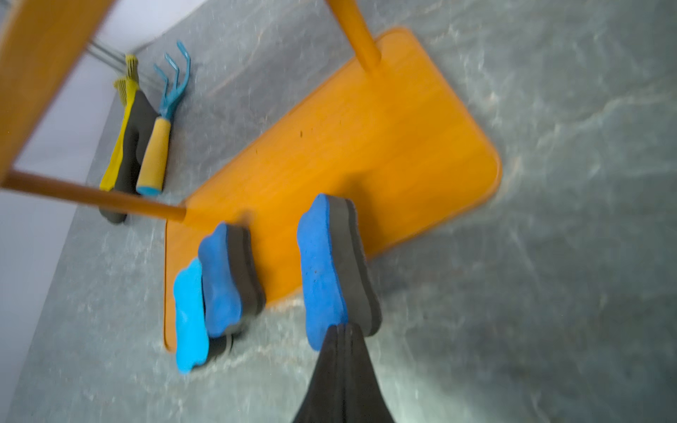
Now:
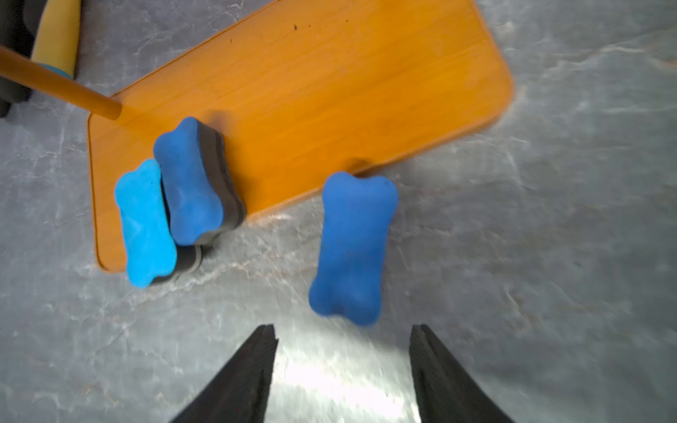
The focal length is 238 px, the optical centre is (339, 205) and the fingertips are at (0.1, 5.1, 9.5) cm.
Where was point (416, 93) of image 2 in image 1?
[404, 179]
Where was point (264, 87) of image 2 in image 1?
[279, 186]
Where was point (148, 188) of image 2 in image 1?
[193, 283]
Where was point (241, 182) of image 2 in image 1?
[262, 272]
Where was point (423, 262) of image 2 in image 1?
[430, 359]
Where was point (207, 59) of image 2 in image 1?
[241, 167]
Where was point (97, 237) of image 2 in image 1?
[165, 320]
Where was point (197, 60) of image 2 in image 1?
[234, 169]
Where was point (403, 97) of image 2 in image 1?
[392, 184]
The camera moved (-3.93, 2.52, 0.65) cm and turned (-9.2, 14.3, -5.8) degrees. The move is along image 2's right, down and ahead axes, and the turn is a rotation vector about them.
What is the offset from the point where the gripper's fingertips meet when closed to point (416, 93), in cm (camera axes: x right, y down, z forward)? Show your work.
In image 1: (404, 179)
Lens distortion: small
Without the rotation = (404, 179) rotated by (9.2, -14.3, 5.8) degrees = (348, 145)
Shift in x = 348 - 416 = -68 px
Pixels from centre = 348 - 339 = 9 px
Depth = (focal length × move right - pixels from centre × move ahead) / shift = (238 × (-3.93) - 9 × 0.65) / (-68) = (-935.34 - 5.85) / (-68) = -941.19 / (-68) = 13.8 cm
Right of the camera ≈ 4.4 cm
Down from the camera ≈ -6.1 cm
From the fingertips = (right, down, depth) - fingertips = (4.4, -6.1, 13.8) - (0.1, 5.1, 9.5) = (4.3, -11.2, 4.3) cm
Is that point where the fingertips would close? no
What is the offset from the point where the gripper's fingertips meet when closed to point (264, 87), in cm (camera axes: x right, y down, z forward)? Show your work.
In image 1: (279, 186)
Lens distortion: small
Without the rotation = (279, 186) rotated by (9.2, -14.3, 5.8) degrees = (212, 132)
Shift in x = 212 - 264 = -52 px
Pixels from centre = 212 - 339 = -127 px
Depth = (focal length × move right - pixels from centre × move ahead) / shift = (238 × (-3.93) - (-127) × 0.65) / (-52) = (-935.34 - (-82.55)) / (-52) = -852.79 / (-52) = 16.4 cm
Right of the camera ≈ -5.2 cm
Down from the camera ≈ -7.6 cm
From the fingertips = (right, down, depth) - fingertips = (-5.2, -7.6, 16.4) - (0.1, 5.1, 9.5) = (-5.3, -12.7, 6.9) cm
Is that point where the fingertips would close? no
